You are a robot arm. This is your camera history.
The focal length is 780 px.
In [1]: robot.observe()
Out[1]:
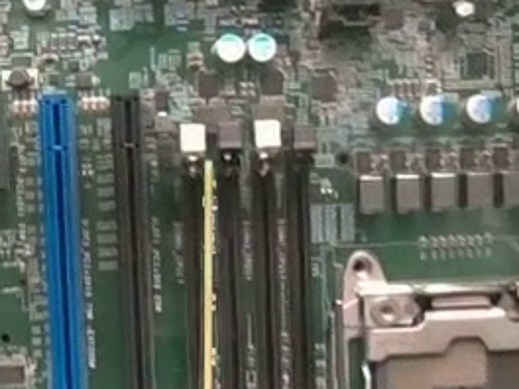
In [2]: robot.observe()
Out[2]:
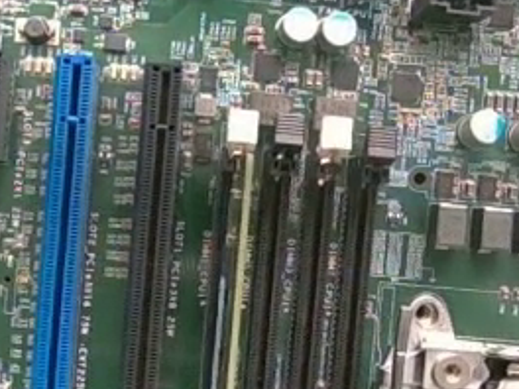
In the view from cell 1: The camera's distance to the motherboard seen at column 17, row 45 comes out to 8.8 in.
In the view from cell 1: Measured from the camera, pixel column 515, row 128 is 9.5 in away.
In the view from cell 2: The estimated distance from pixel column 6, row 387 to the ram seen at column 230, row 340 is 2.2 in.
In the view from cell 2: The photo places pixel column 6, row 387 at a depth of 7.1 in.
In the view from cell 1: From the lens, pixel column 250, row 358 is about 9.0 in away.
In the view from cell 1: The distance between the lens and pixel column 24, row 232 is 8.8 in.
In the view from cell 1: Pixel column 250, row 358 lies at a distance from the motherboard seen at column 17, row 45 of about 4.5 in.
